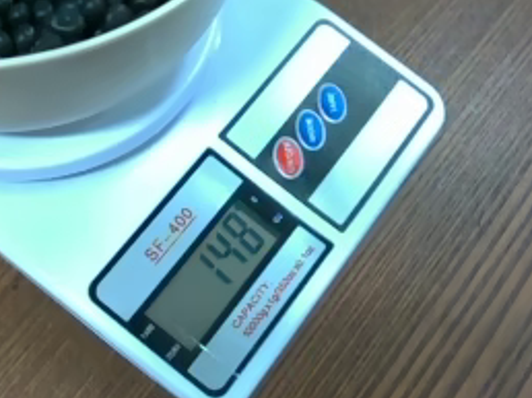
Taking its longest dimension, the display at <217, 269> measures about 0.050 meters.
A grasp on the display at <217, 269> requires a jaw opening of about 0.019 meters.
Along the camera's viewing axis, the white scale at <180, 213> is 0.229 meters out.
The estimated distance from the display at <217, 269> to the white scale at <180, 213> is 0.023 meters.
